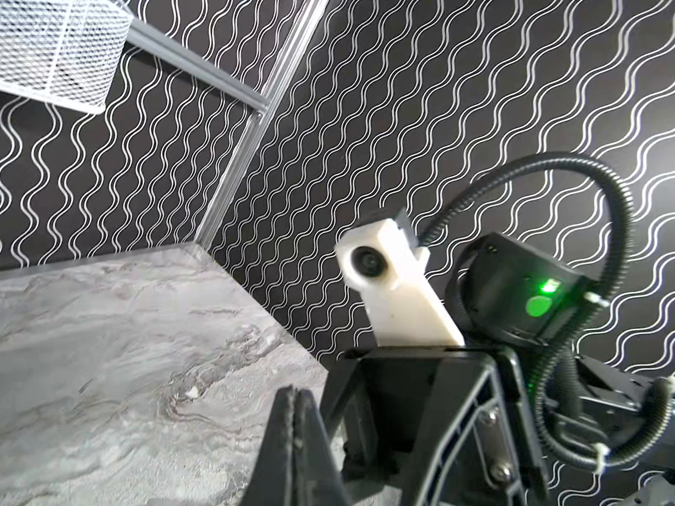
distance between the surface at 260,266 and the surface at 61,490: 544 mm
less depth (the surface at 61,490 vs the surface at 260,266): The surface at 61,490
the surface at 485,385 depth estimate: 141 mm
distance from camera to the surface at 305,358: 684 mm
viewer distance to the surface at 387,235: 153 mm
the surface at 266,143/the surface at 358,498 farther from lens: The surface at 266,143
